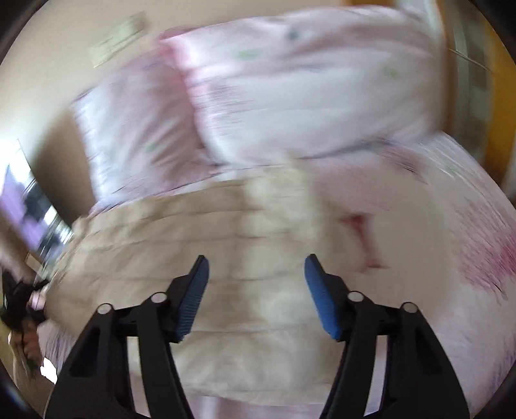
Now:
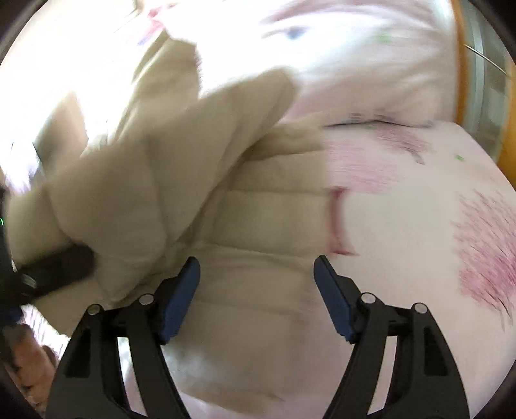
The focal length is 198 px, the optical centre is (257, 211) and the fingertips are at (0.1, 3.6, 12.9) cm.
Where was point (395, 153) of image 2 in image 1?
[401, 174]
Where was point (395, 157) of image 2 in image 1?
[401, 178]
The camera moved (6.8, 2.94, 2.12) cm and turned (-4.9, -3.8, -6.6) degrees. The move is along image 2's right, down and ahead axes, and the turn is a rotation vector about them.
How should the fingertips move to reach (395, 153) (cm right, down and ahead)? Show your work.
In image 1: (401, 174)
Lens distortion: too large to triangulate
Depth by eye ~ 23.4 cm
Right of the camera ~ 20.8 cm
Down from the camera ~ -8.6 cm
From the fingertips = (right, down, depth) - fingertips = (20.8, -8.6, 23.4) - (0.1, 3.6, 12.9) = (20.7, -12.2, 10.5) cm
If I closed now, would that point be between the fingertips? no
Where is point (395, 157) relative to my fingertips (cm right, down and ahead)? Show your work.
In image 1: (401, 178)
Lens distortion: too large to triangulate
Depth by eye ~ 22.8 cm
Right of the camera ~ 20.1 cm
Down from the camera ~ -7.8 cm
From the fingertips = (right, down, depth) - fingertips = (20.1, -7.8, 22.8) - (0.1, 3.6, 12.9) = (20.0, -11.4, 9.9) cm
If I closed now, would that point be between the fingertips? no
